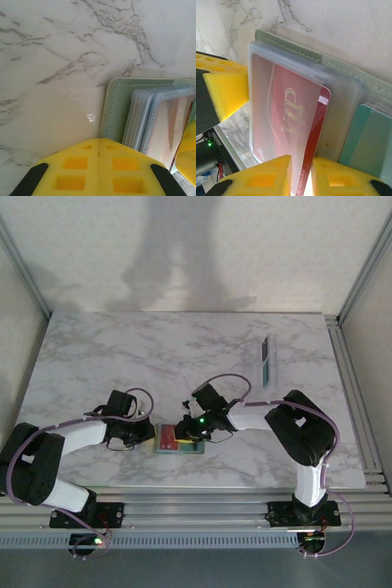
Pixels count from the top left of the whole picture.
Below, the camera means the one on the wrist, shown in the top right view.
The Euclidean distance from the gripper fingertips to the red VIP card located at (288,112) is 3.1 cm.
